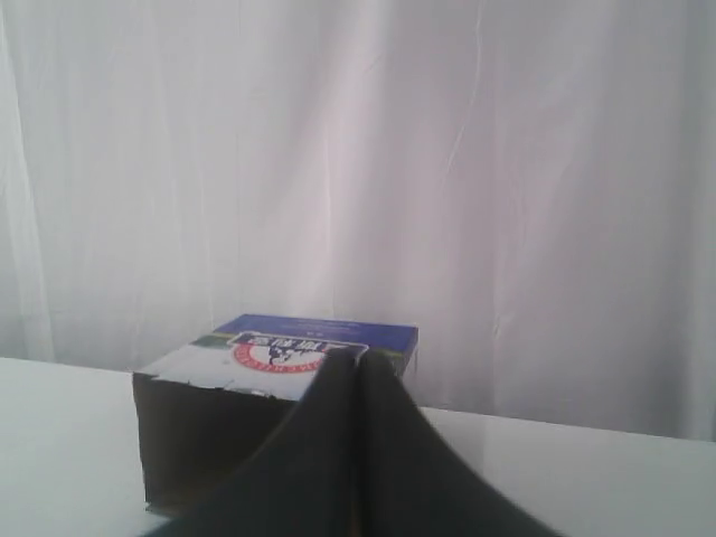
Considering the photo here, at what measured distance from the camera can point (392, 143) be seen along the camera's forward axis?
0.76m

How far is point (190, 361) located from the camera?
1.832ft

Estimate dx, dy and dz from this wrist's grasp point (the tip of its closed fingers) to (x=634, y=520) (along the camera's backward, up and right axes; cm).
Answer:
(-40.7, -23.0, 26.4)

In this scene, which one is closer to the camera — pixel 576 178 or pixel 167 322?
pixel 576 178

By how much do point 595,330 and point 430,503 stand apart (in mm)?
749

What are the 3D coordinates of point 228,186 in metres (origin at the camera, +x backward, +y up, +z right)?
(-0.845, 0.090, -0.196)

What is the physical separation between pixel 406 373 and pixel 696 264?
0.40 metres

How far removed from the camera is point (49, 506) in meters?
0.55

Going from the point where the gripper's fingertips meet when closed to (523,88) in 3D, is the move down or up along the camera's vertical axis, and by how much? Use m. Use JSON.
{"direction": "up", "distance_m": 0.230}

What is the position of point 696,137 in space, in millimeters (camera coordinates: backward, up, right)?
(-664, 129, 405)

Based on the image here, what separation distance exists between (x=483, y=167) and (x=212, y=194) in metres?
0.41

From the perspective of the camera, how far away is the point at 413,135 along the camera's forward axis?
2.465 ft

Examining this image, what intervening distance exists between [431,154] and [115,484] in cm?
54.1

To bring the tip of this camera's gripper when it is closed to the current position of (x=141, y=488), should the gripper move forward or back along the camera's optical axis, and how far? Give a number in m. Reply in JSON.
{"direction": "forward", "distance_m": 0.457}

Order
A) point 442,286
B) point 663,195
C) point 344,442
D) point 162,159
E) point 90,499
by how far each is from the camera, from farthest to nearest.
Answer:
point 162,159
point 442,286
point 663,195
point 90,499
point 344,442

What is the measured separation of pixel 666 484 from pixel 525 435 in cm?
15.4

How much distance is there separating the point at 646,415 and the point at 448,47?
0.55 m

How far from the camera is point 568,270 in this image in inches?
28.94

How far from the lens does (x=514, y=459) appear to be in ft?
2.07

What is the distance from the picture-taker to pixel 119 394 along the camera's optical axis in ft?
2.59

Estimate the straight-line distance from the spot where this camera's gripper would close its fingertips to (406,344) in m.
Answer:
0.51

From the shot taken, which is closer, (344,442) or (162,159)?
(344,442)

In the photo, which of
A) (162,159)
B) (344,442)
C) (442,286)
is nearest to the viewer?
(344,442)

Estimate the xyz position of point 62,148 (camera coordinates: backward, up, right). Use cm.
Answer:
(-91.7, 16.0, -48.5)

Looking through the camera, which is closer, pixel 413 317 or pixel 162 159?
pixel 413 317

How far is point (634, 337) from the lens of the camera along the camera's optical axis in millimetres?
732

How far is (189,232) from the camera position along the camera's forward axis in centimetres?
88.1
